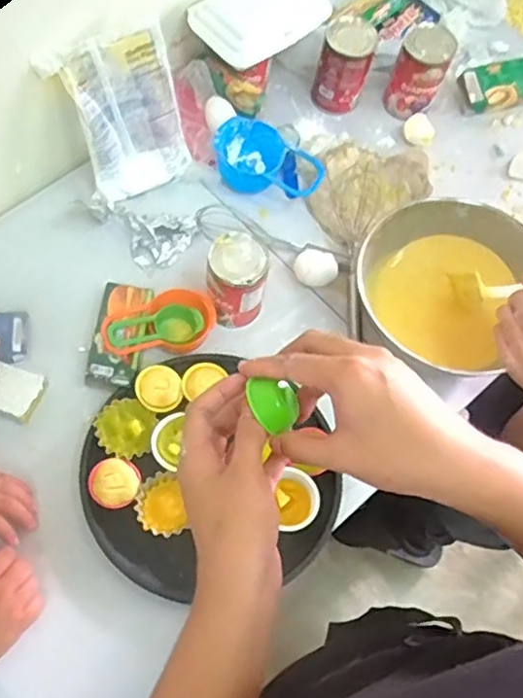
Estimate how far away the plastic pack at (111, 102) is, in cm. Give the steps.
Edges: (93, 35), (158, 187)
Actual size ≈ 20.3 cm
Apparent size = √((158 - 93)² + (187 - 35)²) = 165 px
Focal length ≈ 630 px
Depth = focal length · actual size / apparent size = 630 · 20.3 / 165 = 77.5 cm
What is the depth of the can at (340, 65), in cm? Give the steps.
Edges: (356, 16), (332, 114)
Actual size ≈ 14.1 cm
Apparent size = √((356 - 332)² + (114 - 16)²) = 101 px
Depth = focal length · actual size / apparent size = 630 · 14.1 / 101 = 88.0 cm
